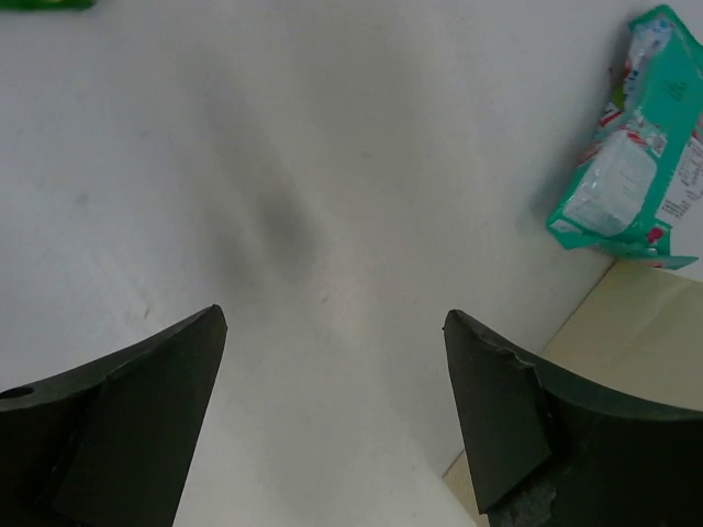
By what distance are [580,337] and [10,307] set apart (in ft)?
1.10

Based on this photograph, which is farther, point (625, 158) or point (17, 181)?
point (625, 158)

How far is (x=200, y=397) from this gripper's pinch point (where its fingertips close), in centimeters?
4.9

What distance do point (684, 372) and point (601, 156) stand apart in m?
0.13

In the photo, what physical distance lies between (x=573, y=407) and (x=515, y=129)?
0.24 m

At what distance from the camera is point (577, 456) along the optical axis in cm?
6.4

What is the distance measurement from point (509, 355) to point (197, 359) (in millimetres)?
85

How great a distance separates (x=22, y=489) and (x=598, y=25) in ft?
1.15

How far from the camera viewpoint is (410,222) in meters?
0.26

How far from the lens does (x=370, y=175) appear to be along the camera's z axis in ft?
0.82

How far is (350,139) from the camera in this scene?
244 millimetres

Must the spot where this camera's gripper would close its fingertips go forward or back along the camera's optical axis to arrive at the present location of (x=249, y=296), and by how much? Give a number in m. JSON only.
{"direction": "forward", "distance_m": 0.096}

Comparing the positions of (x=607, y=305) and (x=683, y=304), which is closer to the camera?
(x=683, y=304)

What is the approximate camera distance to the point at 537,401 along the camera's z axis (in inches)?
3.04

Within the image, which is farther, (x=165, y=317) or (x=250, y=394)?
(x=250, y=394)

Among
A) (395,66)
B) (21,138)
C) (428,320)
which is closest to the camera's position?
(21,138)

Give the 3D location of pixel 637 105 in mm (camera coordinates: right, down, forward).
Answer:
(170, -98, 253)

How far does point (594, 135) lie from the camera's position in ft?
0.93

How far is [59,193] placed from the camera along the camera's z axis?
20.9 cm

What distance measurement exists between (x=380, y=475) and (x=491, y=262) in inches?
6.46

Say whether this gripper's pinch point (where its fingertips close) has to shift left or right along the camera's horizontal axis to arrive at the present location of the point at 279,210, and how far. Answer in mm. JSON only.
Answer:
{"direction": "left", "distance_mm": 34}

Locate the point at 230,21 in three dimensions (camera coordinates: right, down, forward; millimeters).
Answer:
(-61, -125, 215)

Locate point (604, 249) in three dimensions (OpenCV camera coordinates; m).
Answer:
(0.171, -0.014, 0.289)

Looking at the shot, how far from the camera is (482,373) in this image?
0.355 feet

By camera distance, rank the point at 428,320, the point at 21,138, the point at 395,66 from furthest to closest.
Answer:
the point at 428,320
the point at 395,66
the point at 21,138

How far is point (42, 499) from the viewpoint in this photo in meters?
0.07

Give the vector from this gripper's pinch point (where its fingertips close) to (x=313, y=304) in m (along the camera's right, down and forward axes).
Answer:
(-0.016, 0.004, 0.108)
